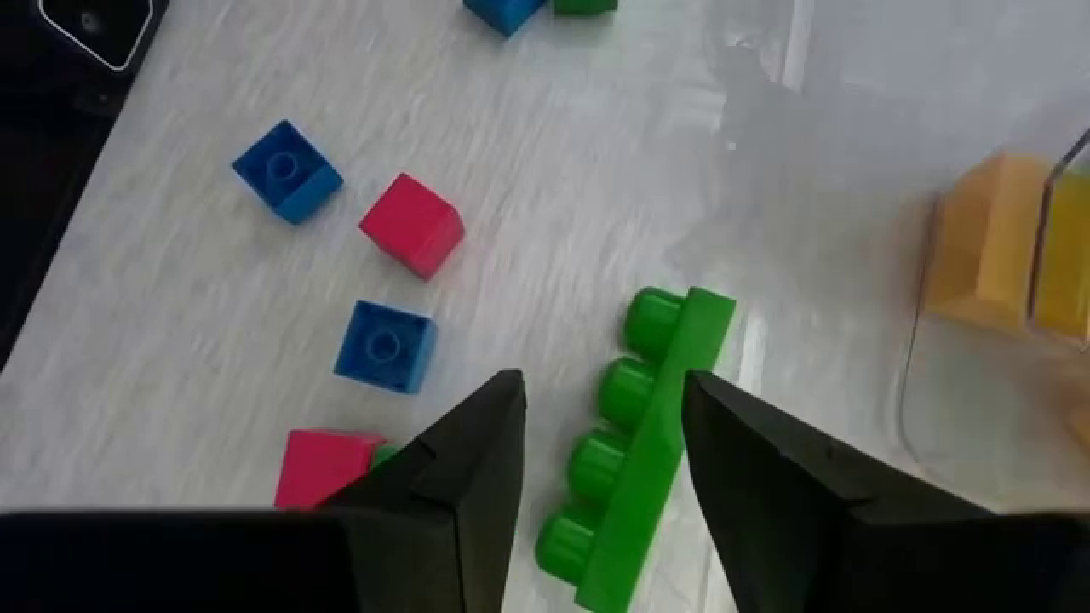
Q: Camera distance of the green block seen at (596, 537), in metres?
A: 0.205
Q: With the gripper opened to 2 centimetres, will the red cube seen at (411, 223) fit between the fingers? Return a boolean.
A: False
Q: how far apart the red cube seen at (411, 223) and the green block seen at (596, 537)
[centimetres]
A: 14.3
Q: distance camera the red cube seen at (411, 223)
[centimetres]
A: 22.7
